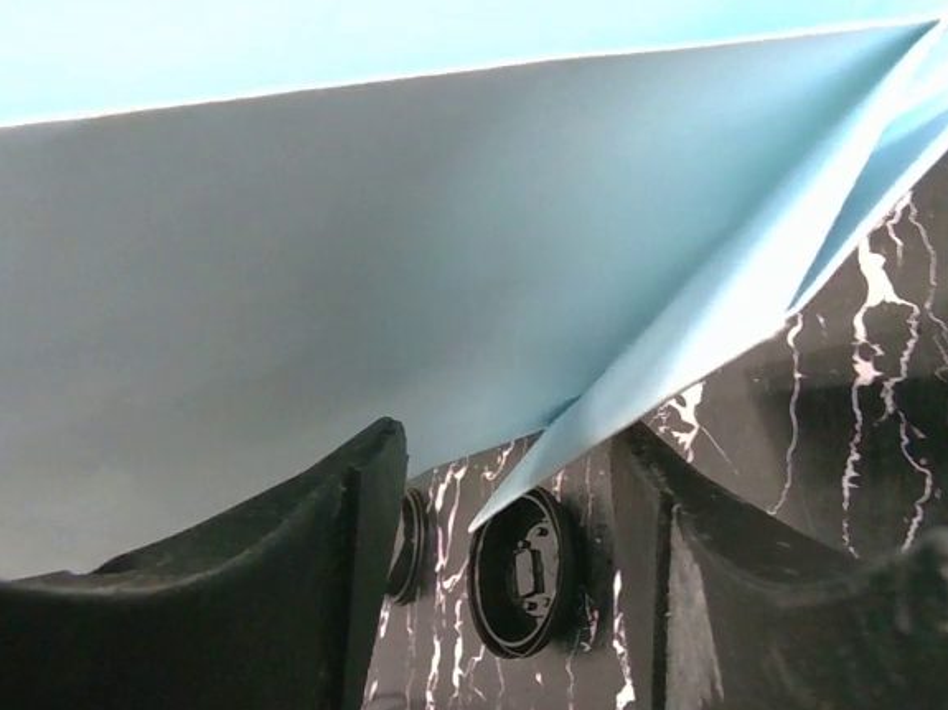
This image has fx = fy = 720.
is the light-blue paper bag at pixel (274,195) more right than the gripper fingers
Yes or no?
No.
